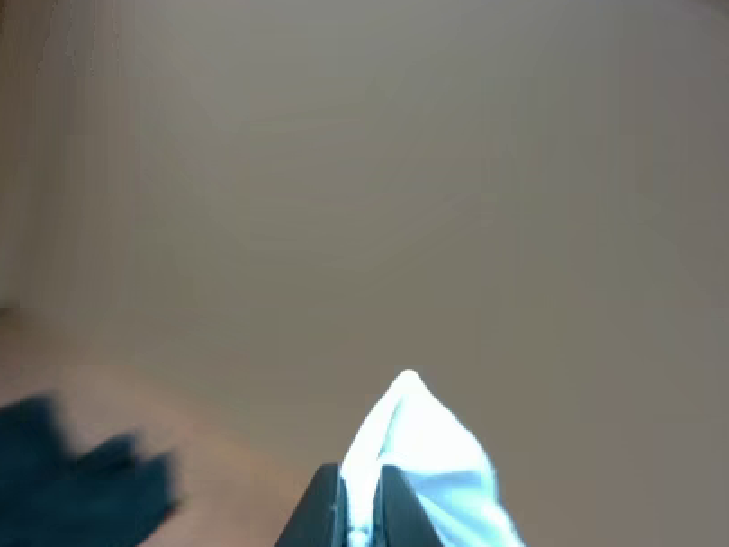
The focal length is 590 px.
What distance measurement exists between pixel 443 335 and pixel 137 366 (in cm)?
46.7

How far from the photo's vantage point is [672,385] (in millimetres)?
651

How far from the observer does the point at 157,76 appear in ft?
2.372

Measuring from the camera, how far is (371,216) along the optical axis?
0.696 metres

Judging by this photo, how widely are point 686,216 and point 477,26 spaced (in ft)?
0.952

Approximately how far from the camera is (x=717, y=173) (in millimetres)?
577

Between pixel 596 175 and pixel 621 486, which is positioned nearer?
pixel 596 175

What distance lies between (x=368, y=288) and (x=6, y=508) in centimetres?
46.2

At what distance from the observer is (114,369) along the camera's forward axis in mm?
873

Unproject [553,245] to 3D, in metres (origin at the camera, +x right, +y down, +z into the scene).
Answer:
(0.208, -0.030, 0.644)

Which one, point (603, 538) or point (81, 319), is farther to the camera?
point (81, 319)

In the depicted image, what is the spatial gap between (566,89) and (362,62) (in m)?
0.218

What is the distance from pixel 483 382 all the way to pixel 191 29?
549 millimetres

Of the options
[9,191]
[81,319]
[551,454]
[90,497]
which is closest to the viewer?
[90,497]

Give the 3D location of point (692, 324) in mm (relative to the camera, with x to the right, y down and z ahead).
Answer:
(354, 56, 625)

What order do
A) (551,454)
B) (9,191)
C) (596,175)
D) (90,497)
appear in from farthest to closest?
(9,191)
(551,454)
(90,497)
(596,175)

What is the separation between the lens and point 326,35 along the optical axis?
2.130 ft

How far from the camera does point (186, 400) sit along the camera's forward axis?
34.06 inches

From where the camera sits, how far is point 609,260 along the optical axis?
2.070 ft

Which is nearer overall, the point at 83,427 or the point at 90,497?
the point at 90,497

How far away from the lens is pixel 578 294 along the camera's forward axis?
2.139ft

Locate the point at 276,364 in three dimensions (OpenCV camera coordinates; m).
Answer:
(-0.121, 0.125, 0.799)

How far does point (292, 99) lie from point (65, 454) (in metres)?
0.505
